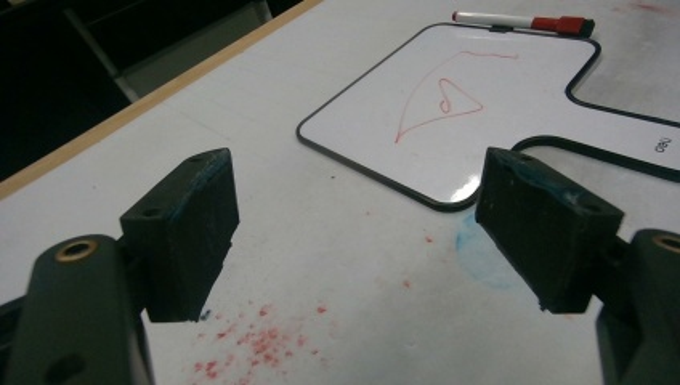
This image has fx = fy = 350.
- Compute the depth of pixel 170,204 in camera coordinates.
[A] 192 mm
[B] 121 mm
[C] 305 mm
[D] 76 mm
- D
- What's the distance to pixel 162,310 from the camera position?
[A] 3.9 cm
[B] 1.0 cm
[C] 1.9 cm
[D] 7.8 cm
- D
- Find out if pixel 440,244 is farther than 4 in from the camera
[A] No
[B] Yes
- B
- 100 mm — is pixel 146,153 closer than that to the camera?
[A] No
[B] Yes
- A
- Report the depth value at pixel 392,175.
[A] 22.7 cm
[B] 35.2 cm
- A
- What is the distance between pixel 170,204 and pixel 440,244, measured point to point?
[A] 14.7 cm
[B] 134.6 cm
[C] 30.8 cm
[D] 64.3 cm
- A
